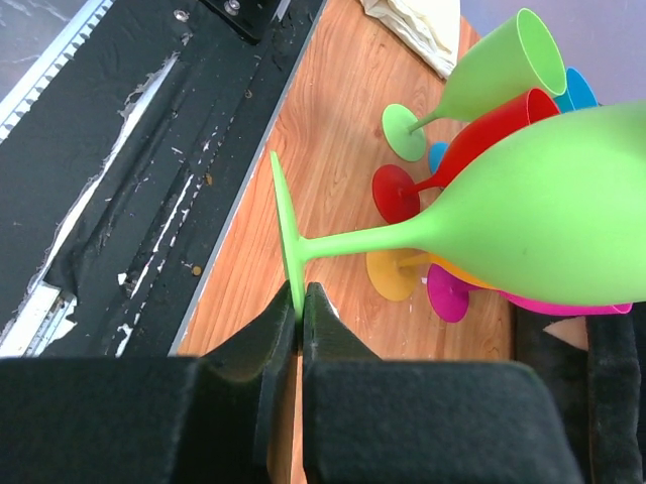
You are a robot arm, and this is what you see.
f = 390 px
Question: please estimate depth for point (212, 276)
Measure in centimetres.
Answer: 29.3 centimetres

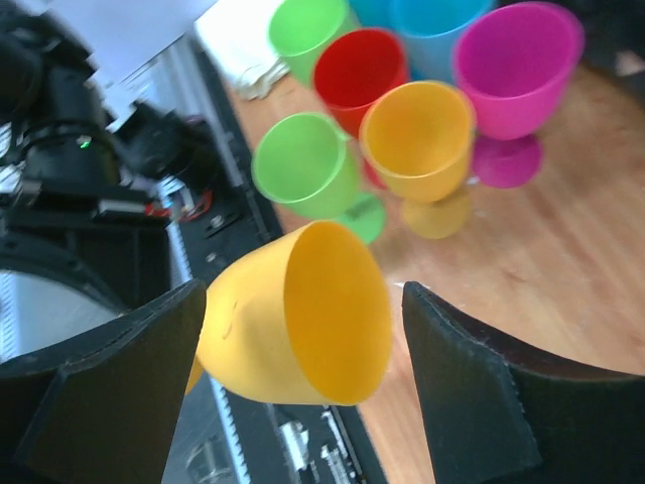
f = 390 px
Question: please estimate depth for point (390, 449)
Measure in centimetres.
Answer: 38.9 centimetres

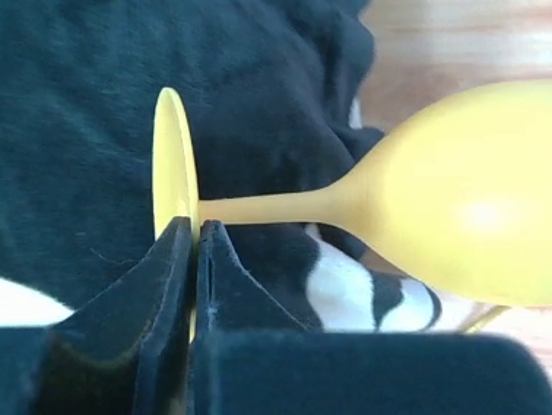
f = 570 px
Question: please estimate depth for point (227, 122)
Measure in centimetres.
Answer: 22.0 centimetres

